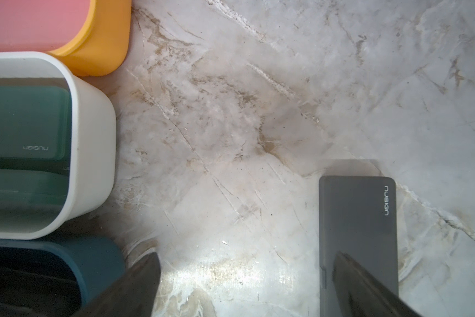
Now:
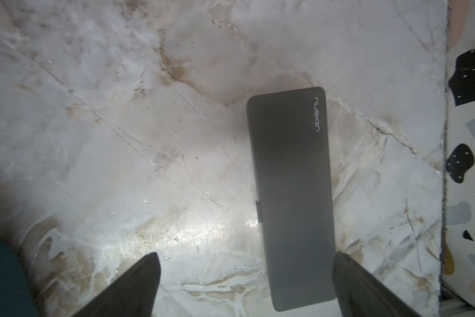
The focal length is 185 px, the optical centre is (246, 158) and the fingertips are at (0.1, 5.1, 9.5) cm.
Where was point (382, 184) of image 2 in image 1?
[452, 280]
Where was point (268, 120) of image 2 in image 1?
[341, 197]
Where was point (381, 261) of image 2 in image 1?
out of view
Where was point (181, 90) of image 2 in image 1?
[269, 159]
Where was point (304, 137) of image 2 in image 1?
[373, 218]
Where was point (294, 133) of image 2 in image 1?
[363, 213]
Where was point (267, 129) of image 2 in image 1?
[339, 205]
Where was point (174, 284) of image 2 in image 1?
out of view
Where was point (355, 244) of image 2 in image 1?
out of view
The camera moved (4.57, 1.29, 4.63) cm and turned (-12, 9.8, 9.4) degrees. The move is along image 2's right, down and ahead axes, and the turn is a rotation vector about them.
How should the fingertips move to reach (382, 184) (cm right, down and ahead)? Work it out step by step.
Match in image 1: (452, 280)
Lens distortion: small
Without the rotation = (452, 280) rotated by (12, -9.8, -9.4) degrees = (390, 193)
Shift in y = 193 − 184 = 9 px, too small to triangulate
Depth by eye ≈ 20.5 cm
Right of the camera = (x − centre x) × depth / focal length = (382 − 246) × 20.5 / 185 = 15.1 cm
Down from the camera = (y − centre y) × depth / focal length = (184 − 158) × 20.5 / 185 = 2.9 cm
Offset = (right, down, depth) − fingertips = (15.1, 2.9, 20.5) − (0.1, 5.1, 9.5) = (15.0, -2.2, 11.0) cm
Between the fingers? no
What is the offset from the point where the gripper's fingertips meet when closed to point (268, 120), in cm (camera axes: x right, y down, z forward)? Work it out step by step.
Match in image 1: (341, 197)
Lens distortion: small
Without the rotation = (341, 197) rotated by (12, -9.8, -9.4) degrees = (305, 144)
Shift in x = 305 − 268 = 37 px
Pixels from centre = 305 − 246 = 59 px
Depth = (focal length × move right − pixels from centre × move ahead) / shift = (185 × 4.57 − 59 × 4.63) / 37 = (845.45 − 273.17) / 37 = 572.28 / 37 = 15.5 cm
Right of the camera ≈ 1.8 cm
Down from the camera ≈ -3.0 cm
Offset = (right, down, depth) − fingertips = (1.8, -3.0, 15.5) − (0.1, 5.1, 9.5) = (1.7, -8.1, 6.0) cm
Between the fingers? no
